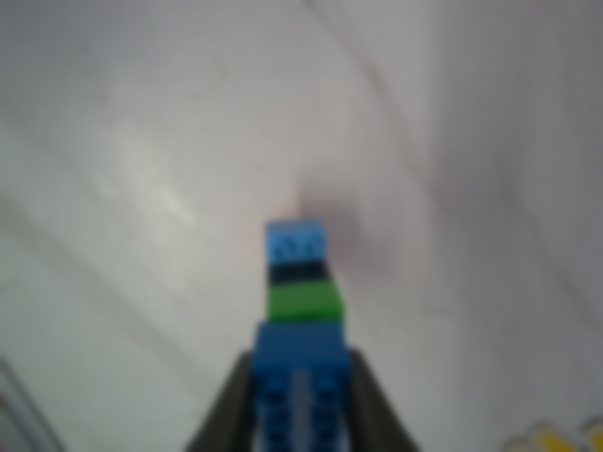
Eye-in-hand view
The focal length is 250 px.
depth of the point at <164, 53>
approx. 0.147 m

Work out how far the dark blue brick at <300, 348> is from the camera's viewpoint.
approx. 0.073 m

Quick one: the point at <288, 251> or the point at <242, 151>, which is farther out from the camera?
the point at <242, 151>

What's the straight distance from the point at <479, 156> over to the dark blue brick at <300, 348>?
approx. 0.196 m

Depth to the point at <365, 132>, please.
approx. 0.176 m

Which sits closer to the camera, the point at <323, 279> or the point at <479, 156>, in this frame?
the point at <323, 279>

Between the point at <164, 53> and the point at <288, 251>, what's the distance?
approx. 0.131 m

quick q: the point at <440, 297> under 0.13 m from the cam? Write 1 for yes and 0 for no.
0

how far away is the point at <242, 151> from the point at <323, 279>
approx. 0.100 m

